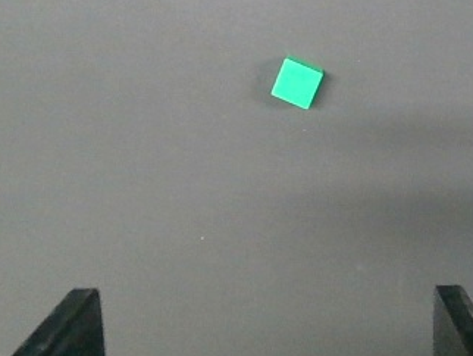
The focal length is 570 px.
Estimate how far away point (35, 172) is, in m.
0.556
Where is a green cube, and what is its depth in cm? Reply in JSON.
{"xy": [298, 80], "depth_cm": 51.7}
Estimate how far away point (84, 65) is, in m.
0.537
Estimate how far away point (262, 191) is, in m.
0.555
